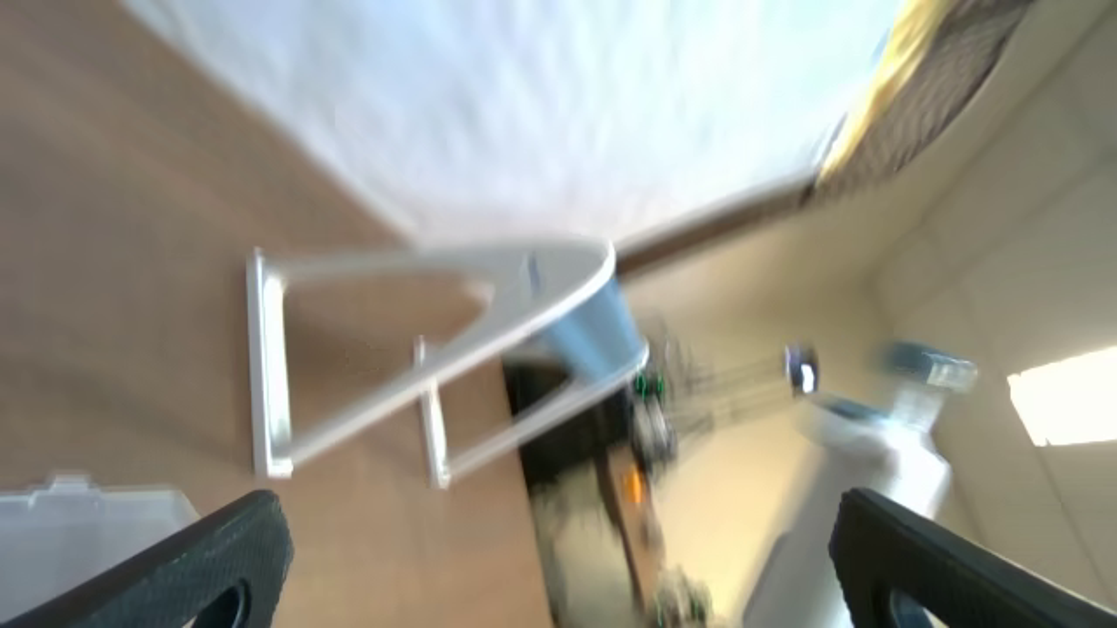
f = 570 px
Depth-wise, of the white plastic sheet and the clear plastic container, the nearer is the clear plastic container.
